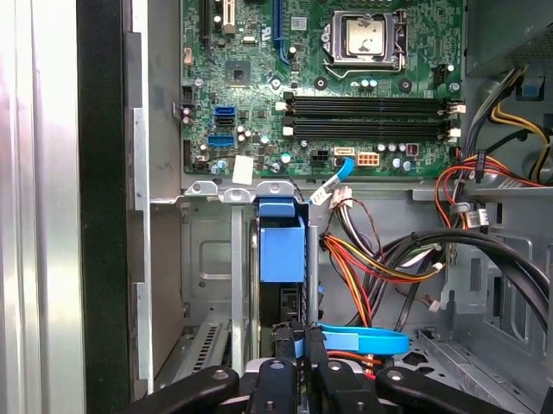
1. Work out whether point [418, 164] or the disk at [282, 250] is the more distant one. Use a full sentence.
Between point [418, 164] and the disk at [282, 250], the more distant from the lens is point [418, 164].
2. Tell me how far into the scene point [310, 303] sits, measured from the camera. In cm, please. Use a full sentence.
By my estimate, point [310, 303] is 17.7 cm from the camera.
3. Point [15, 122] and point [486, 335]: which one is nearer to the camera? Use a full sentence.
The nearer to the camera, of point [15, 122] and point [486, 335], is point [486, 335].
